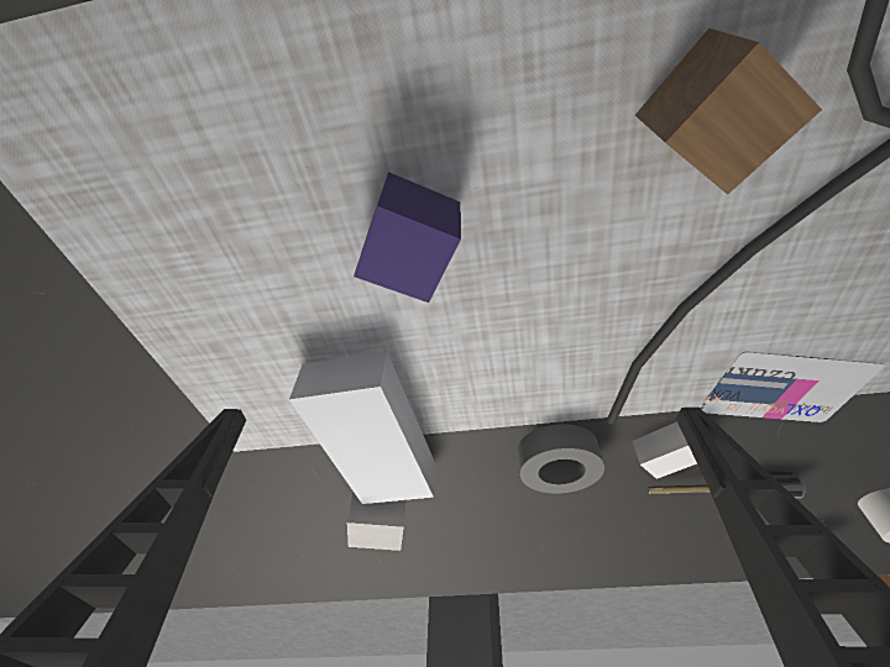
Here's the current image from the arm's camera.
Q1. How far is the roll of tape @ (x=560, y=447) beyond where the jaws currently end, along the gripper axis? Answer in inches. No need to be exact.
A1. About 4 in, forward only.

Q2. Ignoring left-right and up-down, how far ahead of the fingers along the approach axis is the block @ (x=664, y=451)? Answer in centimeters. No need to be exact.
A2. Roughly 10 cm.

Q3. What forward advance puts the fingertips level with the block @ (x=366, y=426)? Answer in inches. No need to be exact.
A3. Looks like 3 in.

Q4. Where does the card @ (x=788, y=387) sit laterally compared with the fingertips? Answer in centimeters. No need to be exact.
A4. Approximately 20 cm right.

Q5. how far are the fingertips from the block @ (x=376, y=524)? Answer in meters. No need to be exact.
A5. It's 0.24 m.

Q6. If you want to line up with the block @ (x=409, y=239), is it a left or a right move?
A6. Should be left.

